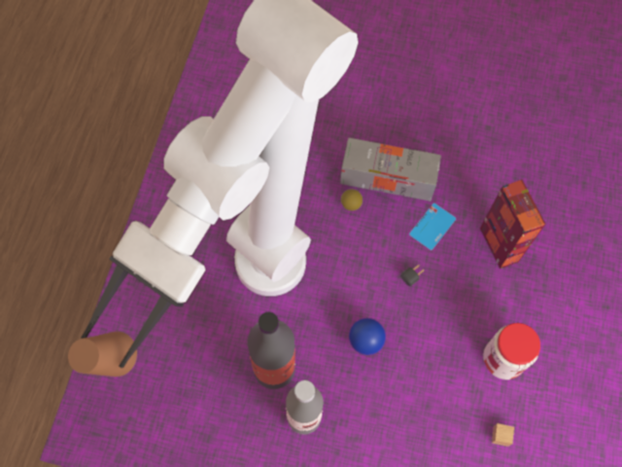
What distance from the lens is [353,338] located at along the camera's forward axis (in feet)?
4.70

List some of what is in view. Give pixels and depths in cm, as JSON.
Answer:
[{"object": "cup", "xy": [102, 354], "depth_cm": 111.0}, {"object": "block", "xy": [502, 435], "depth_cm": 139.2}]

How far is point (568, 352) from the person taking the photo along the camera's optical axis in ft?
4.86

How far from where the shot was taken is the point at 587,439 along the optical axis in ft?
4.66

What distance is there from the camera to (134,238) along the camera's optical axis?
1148 mm

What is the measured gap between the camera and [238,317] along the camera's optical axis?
4.914 ft

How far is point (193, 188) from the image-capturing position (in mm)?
1107

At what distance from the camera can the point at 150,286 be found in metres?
1.14

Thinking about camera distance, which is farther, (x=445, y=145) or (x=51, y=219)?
(x=51, y=219)

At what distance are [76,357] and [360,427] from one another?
21.43 inches

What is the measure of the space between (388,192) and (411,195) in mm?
46

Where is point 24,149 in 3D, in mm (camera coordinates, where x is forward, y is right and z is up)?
(2509, -893, 262)

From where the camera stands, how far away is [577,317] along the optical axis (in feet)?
4.94

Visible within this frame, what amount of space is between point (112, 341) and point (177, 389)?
0.33 m

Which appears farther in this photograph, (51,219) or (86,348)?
(51,219)

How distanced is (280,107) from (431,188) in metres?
0.59

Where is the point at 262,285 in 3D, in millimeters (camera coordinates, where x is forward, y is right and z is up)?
(1486, -89, -96)

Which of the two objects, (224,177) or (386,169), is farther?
(386,169)
